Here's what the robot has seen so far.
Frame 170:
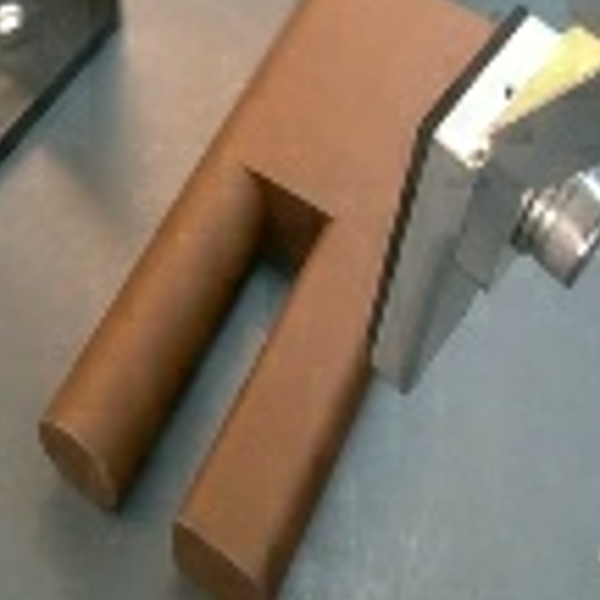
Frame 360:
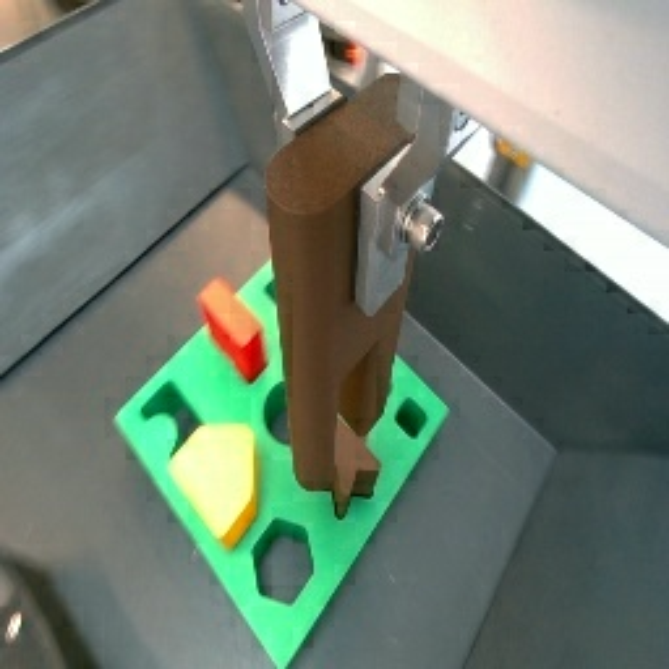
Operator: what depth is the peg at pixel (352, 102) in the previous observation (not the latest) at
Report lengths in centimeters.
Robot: 24.8
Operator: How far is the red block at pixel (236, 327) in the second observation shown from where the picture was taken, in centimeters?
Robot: 36.9
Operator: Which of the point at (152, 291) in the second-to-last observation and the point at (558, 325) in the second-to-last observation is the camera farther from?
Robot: point at (558, 325) in the second-to-last observation
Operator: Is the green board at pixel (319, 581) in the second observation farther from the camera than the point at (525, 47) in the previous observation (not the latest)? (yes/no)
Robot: Yes
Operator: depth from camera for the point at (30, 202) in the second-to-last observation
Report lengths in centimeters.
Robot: 25.2
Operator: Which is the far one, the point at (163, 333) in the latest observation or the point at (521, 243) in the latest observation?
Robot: point at (163, 333) in the latest observation
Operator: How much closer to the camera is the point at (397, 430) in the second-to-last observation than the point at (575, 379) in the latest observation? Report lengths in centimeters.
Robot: 16.8
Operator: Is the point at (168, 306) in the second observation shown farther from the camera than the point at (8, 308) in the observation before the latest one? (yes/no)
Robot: Yes
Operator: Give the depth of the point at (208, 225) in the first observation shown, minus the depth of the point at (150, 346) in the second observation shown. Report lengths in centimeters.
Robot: -24.5
